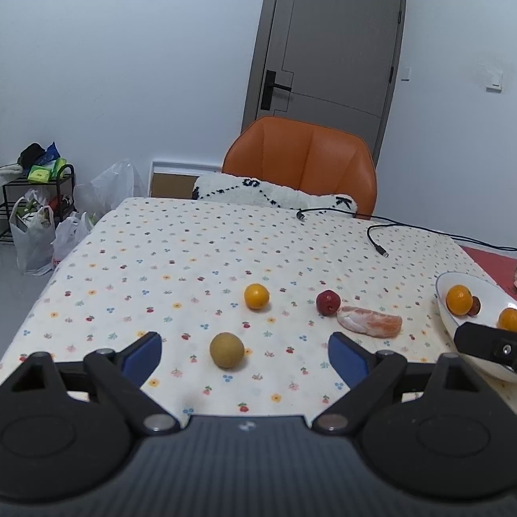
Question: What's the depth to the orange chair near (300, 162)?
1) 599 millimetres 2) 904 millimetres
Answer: 2

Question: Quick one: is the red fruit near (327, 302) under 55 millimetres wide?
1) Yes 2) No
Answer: 1

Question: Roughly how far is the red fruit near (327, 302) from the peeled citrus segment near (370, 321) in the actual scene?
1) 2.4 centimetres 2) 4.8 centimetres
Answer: 2

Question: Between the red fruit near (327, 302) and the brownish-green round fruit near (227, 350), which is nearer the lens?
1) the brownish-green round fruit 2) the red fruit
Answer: 1

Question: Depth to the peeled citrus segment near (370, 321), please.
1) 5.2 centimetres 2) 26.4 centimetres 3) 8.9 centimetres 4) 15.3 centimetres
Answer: 2

